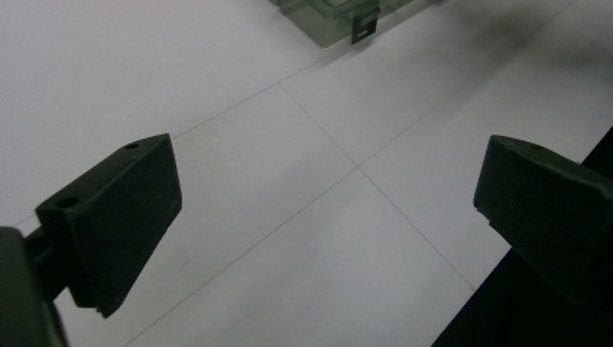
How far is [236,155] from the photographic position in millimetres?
215

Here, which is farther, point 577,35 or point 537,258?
point 577,35

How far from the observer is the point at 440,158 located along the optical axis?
23.6 centimetres

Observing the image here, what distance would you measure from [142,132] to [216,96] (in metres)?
0.058

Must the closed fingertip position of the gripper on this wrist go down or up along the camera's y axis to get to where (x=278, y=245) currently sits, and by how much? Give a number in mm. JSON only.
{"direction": "down", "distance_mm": 48}

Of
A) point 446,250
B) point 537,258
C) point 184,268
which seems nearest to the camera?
point 537,258

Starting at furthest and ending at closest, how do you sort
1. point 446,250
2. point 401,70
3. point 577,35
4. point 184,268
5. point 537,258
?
1. point 577,35
2. point 401,70
3. point 446,250
4. point 184,268
5. point 537,258

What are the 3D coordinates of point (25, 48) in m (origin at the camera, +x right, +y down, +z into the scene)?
(-0.209, -0.093, 0.232)

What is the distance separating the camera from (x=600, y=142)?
0.266m

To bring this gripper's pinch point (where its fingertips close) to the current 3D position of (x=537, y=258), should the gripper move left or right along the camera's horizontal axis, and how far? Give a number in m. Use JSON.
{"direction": "right", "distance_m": 0.053}

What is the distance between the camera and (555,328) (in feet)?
0.620

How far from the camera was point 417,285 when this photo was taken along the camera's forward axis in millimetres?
191

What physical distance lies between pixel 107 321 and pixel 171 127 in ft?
0.403

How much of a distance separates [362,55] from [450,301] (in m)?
0.203

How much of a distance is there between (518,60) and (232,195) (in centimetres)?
29.6

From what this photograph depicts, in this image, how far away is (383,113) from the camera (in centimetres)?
24.8

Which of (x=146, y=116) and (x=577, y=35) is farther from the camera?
(x=577, y=35)

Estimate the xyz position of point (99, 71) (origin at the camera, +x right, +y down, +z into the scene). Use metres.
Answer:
(-0.154, -0.076, 0.231)

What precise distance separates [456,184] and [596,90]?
0.645 feet

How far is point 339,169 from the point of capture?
0.722 feet

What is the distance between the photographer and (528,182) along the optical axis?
0.259 ft

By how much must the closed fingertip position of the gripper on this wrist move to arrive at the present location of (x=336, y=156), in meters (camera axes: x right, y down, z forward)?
(0.016, -0.007, 0.117)

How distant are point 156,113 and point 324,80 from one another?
130 millimetres

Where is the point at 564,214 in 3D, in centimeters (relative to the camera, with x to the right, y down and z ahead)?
(5.8, 0.9, 7.0)

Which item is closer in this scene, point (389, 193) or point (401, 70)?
point (389, 193)

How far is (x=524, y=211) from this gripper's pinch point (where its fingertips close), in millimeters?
60

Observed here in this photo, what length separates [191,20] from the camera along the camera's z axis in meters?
0.266
